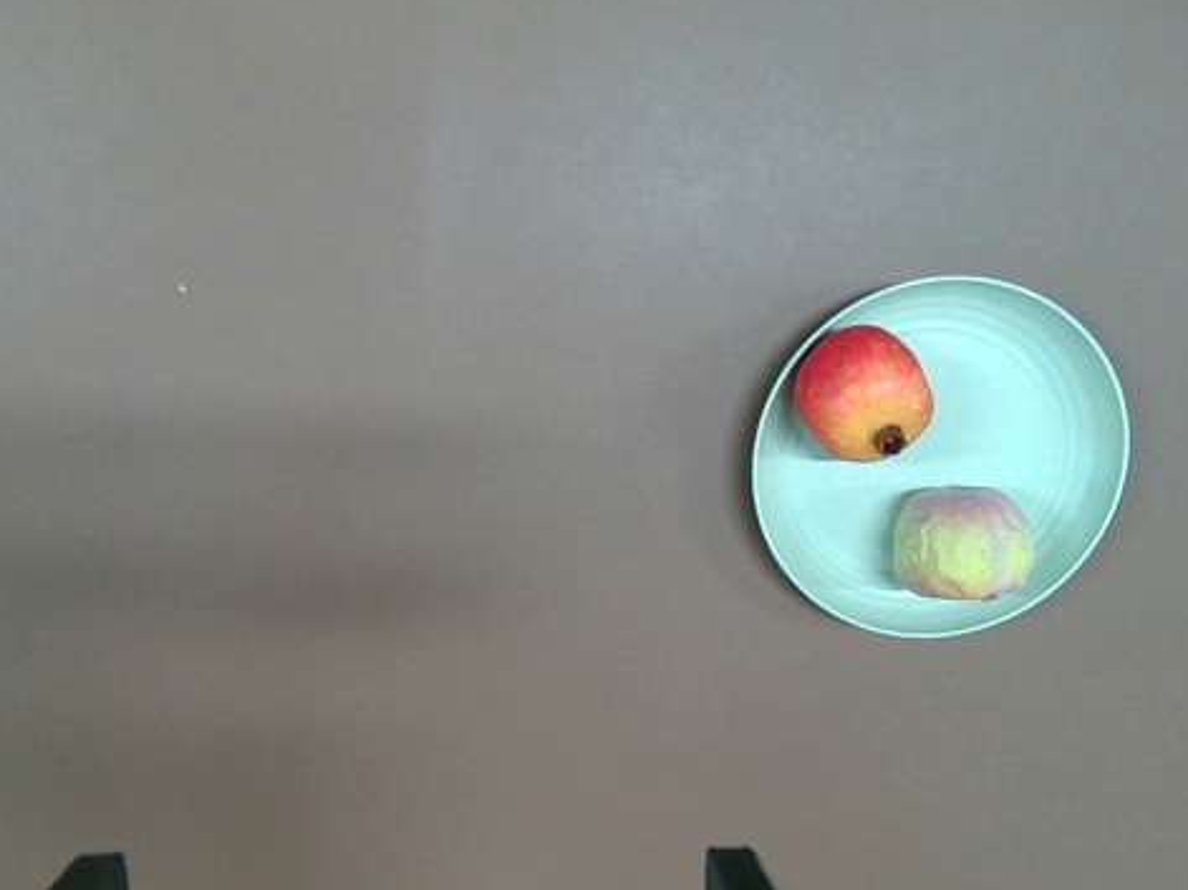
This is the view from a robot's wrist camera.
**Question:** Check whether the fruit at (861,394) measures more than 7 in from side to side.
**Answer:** no

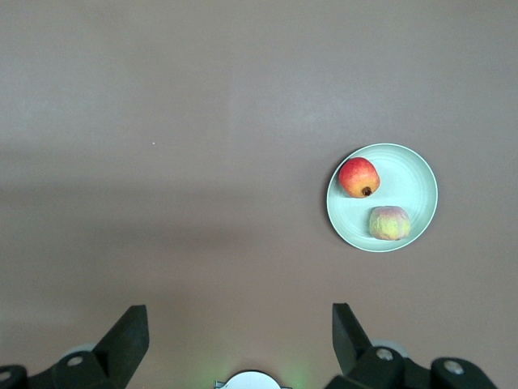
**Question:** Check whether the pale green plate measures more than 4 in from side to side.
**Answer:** yes

